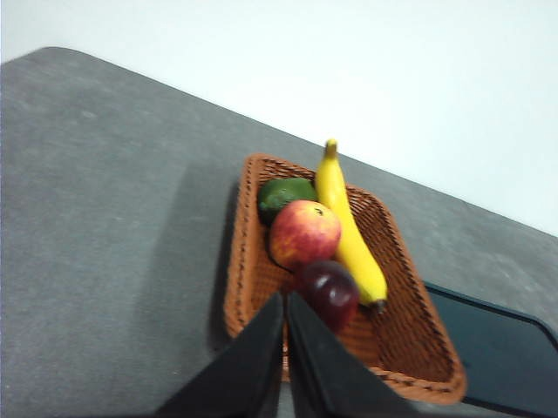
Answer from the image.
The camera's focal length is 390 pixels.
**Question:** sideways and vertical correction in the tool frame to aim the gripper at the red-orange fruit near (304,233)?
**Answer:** 1.7 centimeters right / 8.0 centimeters down.

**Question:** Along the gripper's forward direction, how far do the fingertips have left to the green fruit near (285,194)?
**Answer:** 30.0 centimeters.

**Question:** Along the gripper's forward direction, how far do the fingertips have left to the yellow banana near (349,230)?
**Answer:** 29.2 centimeters.

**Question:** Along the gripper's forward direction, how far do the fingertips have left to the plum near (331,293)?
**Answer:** 17.0 centimeters.

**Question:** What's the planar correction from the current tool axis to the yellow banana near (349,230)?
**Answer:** 6.8 centimeters right / 10.1 centimeters down.

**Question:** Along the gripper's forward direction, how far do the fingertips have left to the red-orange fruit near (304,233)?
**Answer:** 23.4 centimeters.

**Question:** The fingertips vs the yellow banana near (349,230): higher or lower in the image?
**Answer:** Lower.

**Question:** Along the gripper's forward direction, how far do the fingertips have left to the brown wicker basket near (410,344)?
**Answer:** 18.2 centimeters.

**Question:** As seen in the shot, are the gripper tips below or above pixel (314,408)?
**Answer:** Above.

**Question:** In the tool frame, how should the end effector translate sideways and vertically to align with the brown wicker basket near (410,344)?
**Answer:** 10.9 centimeters right / 16.4 centimeters down.

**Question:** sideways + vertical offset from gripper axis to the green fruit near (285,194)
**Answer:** 0.1 centimeters left / 6.3 centimeters down.

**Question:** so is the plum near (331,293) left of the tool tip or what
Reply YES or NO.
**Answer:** NO.

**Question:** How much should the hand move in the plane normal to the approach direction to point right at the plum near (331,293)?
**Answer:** 3.6 centimeters right / 10.4 centimeters down.

